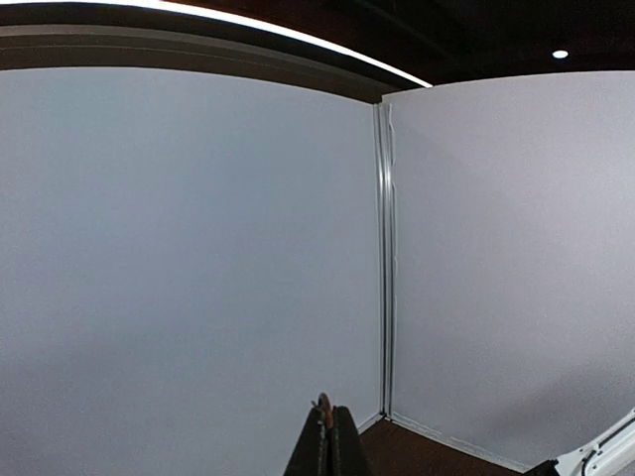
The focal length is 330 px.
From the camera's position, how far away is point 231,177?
1.940ft

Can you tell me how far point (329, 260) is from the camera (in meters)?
0.789

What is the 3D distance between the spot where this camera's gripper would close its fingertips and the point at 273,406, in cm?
68.7

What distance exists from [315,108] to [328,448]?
737 mm

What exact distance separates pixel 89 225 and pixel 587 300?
934 millimetres

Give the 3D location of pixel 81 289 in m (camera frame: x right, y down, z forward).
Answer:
(-0.376, 0.063, 0.419)

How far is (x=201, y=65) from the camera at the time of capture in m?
2.494

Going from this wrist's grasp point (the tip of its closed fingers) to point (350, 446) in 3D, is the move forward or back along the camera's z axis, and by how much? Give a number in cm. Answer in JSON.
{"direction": "back", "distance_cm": 2.4}

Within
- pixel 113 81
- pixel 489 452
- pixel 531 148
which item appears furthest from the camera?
pixel 489 452

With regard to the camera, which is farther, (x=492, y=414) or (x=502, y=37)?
(x=502, y=37)

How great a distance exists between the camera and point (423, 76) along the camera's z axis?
11.962 ft

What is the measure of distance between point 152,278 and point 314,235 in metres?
0.365

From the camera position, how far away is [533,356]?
65.1cm

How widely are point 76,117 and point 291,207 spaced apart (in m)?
0.450

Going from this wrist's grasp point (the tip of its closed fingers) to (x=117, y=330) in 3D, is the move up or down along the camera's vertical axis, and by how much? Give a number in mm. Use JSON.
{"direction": "down", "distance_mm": 82}

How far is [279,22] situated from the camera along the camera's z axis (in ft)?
7.686

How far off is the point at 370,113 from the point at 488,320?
617 millimetres

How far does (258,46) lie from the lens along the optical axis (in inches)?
107.20

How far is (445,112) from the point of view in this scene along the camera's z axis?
2.427 feet

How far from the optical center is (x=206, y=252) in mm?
570

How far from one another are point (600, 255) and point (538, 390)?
351 mm

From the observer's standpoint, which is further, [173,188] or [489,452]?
[489,452]

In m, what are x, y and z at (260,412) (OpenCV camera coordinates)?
(-0.145, 0.364, 0.673)

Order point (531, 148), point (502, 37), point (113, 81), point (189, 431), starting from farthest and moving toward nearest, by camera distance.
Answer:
point (502, 37) → point (531, 148) → point (189, 431) → point (113, 81)

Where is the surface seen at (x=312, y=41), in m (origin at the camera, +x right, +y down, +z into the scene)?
(-0.115, -1.753, 2.463)

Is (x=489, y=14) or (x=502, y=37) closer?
(x=489, y=14)

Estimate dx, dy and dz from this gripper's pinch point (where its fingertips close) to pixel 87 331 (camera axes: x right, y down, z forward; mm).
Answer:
(-377, 79, 333)
